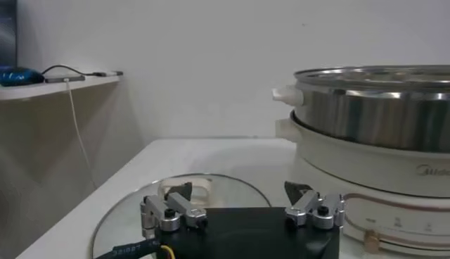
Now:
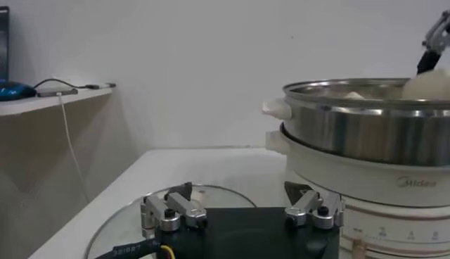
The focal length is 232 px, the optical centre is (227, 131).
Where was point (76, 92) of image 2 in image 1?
[83, 79]
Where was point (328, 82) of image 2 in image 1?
[341, 70]
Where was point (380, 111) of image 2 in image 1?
[399, 94]
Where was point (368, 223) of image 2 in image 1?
[382, 213]
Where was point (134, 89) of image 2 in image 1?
[141, 77]
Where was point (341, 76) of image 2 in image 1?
[354, 64]
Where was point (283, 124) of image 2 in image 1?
[293, 112]
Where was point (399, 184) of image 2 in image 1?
[418, 173]
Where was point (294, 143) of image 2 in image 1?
[306, 130]
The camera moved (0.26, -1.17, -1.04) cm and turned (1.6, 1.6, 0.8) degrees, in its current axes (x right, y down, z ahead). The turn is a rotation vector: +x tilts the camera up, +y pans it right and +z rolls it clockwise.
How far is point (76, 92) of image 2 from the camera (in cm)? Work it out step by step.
Match in image 1: (83, 79)
Lens distortion: small
Without the rotation = (83, 79) rotated by (-1.6, -1.6, -0.8) degrees = (74, 87)
Shift in y = 87 - 92 = -5 px, too small to triangulate
Estimated depth ≈ 57.5 cm
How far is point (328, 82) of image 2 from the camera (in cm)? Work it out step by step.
Match in image 1: (341, 70)
Lens distortion: small
Without the rotation = (341, 70) rotated by (-1.6, -1.6, -0.8) degrees = (332, 76)
Shift in y = 76 - 82 = -6 px, too small to triangulate
Estimated depth ≈ 47.8 cm
